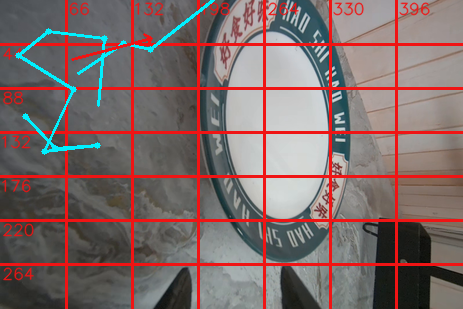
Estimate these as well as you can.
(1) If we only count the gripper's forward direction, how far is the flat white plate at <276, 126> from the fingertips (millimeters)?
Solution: Roughly 102 mm
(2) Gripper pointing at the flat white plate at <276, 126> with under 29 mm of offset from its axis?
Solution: No
